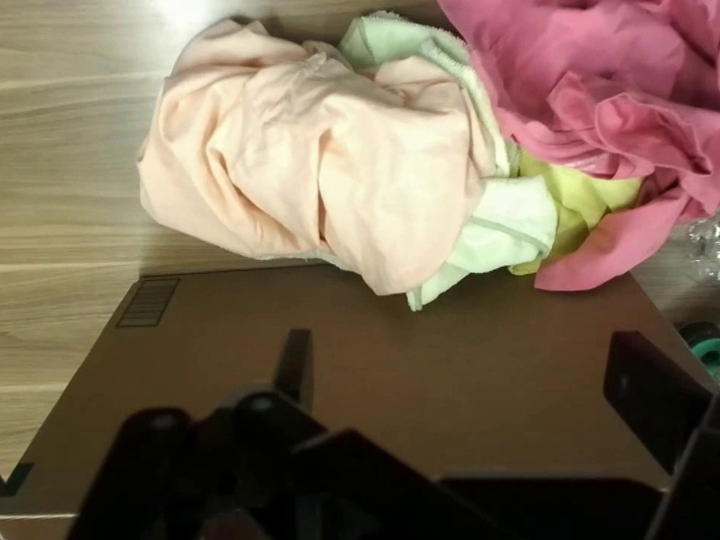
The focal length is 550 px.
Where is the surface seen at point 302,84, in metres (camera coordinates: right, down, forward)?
(-0.038, -0.124, 0.366)

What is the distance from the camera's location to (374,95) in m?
0.364

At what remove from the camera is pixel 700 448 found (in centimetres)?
9.3

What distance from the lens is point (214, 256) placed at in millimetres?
543

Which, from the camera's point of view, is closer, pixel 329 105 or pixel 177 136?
pixel 329 105

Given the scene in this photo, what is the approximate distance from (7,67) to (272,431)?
48.5 centimetres

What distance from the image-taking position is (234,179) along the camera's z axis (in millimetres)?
419

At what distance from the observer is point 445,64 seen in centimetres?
37.5

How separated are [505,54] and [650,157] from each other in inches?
4.96

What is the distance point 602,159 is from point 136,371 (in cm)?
39.1

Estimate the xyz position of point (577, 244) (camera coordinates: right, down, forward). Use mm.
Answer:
(192, -23, 488)

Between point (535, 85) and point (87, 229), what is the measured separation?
42.3 centimetres

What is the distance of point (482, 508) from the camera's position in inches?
3.29

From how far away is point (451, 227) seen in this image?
395mm

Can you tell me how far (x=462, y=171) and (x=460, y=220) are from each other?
0.036 metres

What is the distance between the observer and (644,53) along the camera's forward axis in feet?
1.318

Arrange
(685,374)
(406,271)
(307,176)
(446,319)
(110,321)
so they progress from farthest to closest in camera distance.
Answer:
(110,321) → (446,319) → (406,271) → (307,176) → (685,374)

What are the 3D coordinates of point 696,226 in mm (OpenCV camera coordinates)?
(299, -39, 490)

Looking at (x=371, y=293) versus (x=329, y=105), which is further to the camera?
(x=371, y=293)

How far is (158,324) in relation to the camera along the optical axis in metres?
0.484

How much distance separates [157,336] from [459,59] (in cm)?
32.7

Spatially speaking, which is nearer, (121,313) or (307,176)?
(307,176)

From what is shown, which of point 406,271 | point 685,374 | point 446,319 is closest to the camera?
point 685,374
